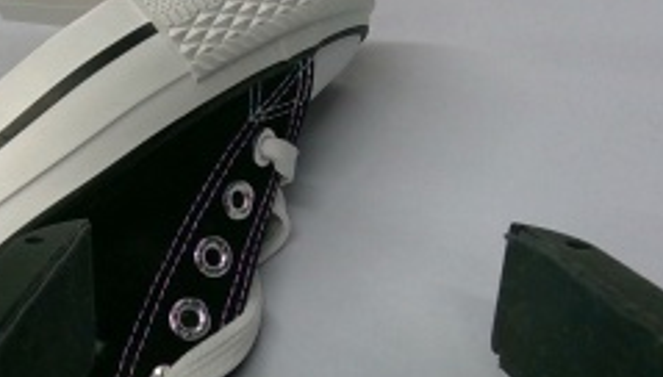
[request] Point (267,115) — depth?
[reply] 157 mm
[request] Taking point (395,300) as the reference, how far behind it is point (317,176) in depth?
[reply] 38 mm
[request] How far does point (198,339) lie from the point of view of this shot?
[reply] 137 mm
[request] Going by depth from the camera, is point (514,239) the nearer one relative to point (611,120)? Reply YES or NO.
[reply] YES
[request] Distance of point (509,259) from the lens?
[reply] 104 mm
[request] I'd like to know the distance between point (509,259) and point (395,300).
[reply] 52 mm
